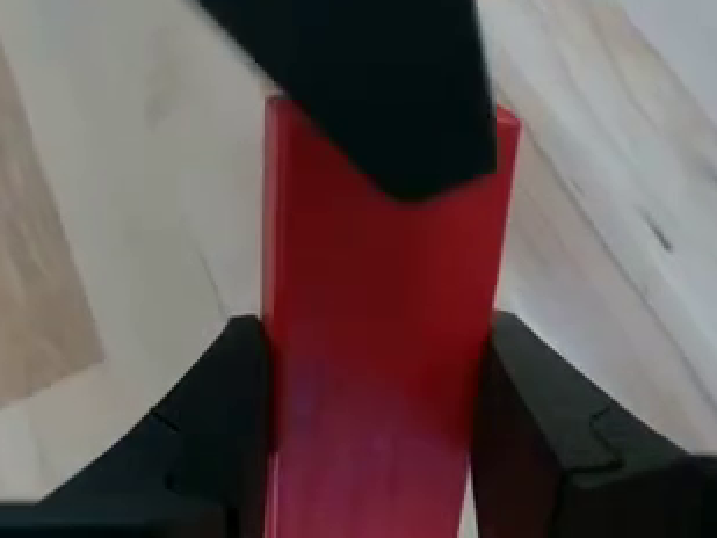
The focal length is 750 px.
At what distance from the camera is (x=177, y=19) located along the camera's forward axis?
293mm

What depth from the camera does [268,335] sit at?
3.70 inches

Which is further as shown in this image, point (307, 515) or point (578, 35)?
point (578, 35)

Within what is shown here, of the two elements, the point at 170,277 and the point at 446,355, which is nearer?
the point at 446,355

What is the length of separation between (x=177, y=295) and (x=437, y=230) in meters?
0.18

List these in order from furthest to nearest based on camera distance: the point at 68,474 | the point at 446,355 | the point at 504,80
the point at 504,80, the point at 68,474, the point at 446,355

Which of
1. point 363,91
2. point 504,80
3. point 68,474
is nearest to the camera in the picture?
point 363,91

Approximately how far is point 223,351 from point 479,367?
1.25 inches

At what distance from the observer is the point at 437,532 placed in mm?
106

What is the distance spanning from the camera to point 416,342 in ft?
0.31

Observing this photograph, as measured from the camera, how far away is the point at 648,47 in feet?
0.91

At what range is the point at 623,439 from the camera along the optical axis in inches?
2.94

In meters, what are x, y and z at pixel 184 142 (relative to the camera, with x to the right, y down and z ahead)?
(-0.065, -0.047, 0.275)

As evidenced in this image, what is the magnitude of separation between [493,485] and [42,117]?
0.859ft

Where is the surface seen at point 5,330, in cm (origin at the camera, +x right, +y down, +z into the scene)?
(-12.5, 2.2, 25.5)

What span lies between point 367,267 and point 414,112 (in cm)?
2.4

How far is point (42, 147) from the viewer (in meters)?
0.28

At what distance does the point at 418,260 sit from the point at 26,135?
0.24 m

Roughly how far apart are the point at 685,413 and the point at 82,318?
19.3 cm

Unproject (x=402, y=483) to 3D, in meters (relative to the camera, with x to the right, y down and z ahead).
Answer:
(0.005, 0.028, 0.101)

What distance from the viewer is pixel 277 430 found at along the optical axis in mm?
95

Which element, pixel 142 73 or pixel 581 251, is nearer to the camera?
pixel 581 251

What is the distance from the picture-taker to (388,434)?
0.321ft
